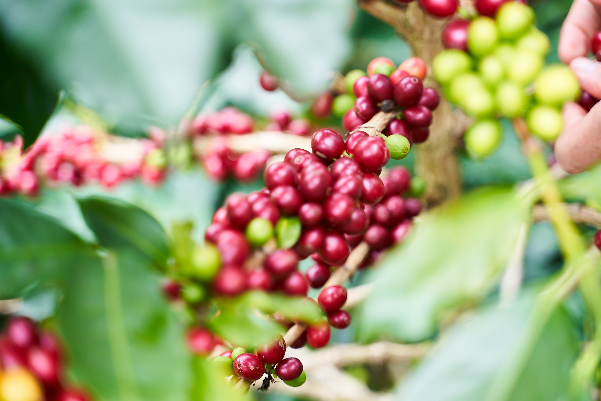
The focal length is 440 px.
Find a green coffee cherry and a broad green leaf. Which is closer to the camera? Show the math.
Green coffee cherry: at (450, 65), depth ≈ 20.7 cm
Broad green leaf: at (441, 265), depth ≈ 17.5 cm
Depths: 17.5 < 20.7
Closer to the camera: broad green leaf
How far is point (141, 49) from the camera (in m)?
0.103
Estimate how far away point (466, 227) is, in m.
0.181
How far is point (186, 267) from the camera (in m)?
0.139
